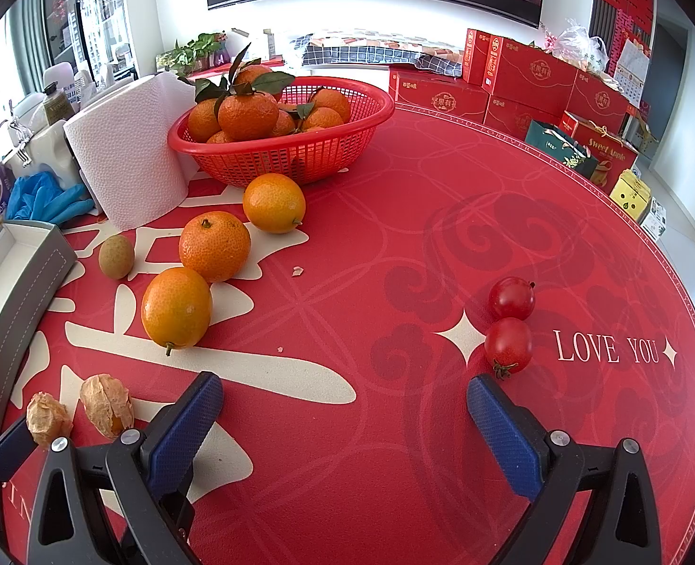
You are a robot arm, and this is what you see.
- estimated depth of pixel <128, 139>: 13 cm.
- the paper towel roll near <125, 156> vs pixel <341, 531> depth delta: 6 cm.
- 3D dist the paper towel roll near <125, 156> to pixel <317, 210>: 14 cm.
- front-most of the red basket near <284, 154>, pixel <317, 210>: The red basket near <284, 154>.
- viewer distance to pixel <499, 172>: 23 cm.
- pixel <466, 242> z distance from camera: 17 cm.
